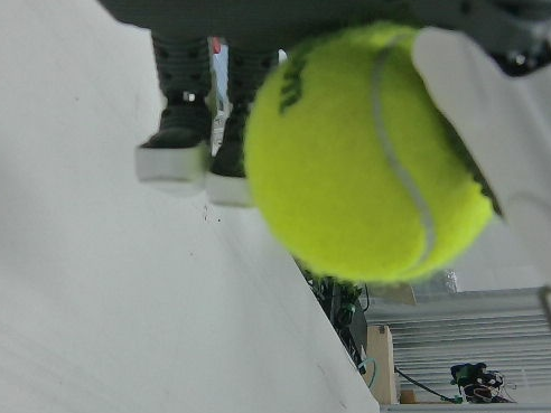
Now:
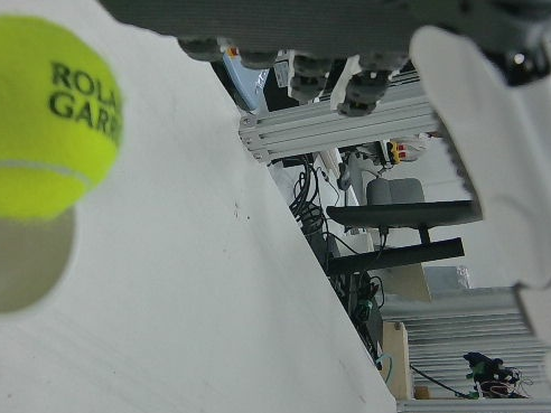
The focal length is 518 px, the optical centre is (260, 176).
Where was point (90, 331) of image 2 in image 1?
[32, 340]
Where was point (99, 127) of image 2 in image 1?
moved
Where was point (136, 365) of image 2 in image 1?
[85, 374]
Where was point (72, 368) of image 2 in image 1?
[10, 379]
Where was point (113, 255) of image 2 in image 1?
[62, 260]
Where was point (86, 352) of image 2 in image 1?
[28, 361]
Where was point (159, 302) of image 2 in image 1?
[115, 308]
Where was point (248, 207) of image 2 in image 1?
[219, 210]
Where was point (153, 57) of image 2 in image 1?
[115, 54]
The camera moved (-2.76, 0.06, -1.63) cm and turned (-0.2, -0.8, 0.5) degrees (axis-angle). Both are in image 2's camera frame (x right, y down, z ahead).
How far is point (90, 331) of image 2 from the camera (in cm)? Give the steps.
Same point in image 1: (32, 340)
Lens distortion: small
With the camera's turn undone = (32, 340) rotated by (0.2, 0.8, -0.5) degrees = (42, 339)
Parallax in x = 42 - 90 = -48 px
Pixels from centre = 42 - 260 = -218 px
Depth = (focal length · move right - pixels from centre · move ahead) / parallax = (518 · (-2.76) - (-218) · (-1.63)) / (-48) = (-1429.68 - 355.34) / (-48) = -1785.02 / (-48) = 37.2 cm
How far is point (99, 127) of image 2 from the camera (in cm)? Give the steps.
Same point in image 1: it moved, so can't triangulate
Depth ≈ 18.0 cm
